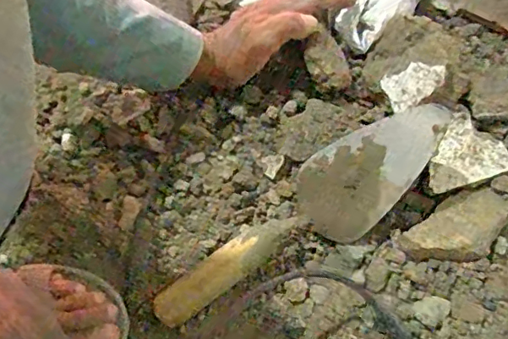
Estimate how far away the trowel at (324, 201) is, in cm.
48.2
